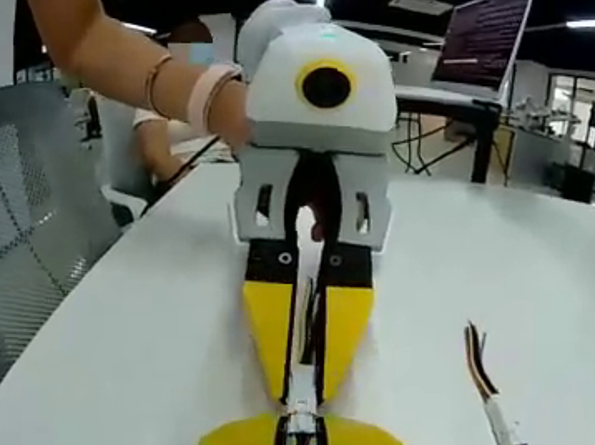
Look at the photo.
**What's the distance from my viewpoint to the spot at (186, 221)? Reply in plain English.**
Depth: 34.2 centimeters.

**Any idea how far the spot at (411, 258) is from the spot at (29, 379)? Reply in plain English.**
29.9 centimeters

**Give me the range from the camera to the spot at (411, 258). Reply in plain English.**
Somewhere near 29.4 centimeters.

**What is the distance between the camera and the spot at (416, 198)? Reply in plain English.**
Roughly 45.7 centimeters.

**The spot at (286, 329) or the spot at (290, 190), farther from camera? Reply in plain English.**
The spot at (290, 190) is further away.

**The spot at (181, 254) closer than the spot at (29, 379)?**
no

**how far is the spot at (416, 198) from the spot at (290, 190) in real life
Reply in plain English.**
It comes to 32.5 centimeters.

